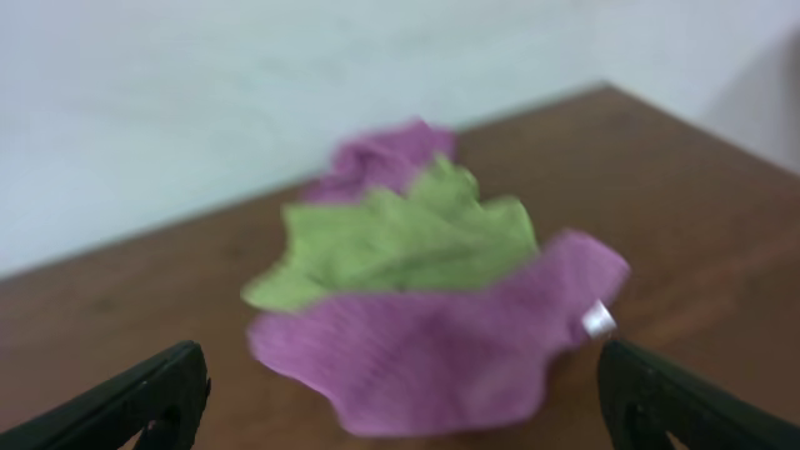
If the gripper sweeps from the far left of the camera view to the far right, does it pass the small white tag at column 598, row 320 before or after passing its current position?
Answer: after
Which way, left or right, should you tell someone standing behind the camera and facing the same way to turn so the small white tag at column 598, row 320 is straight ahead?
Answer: right
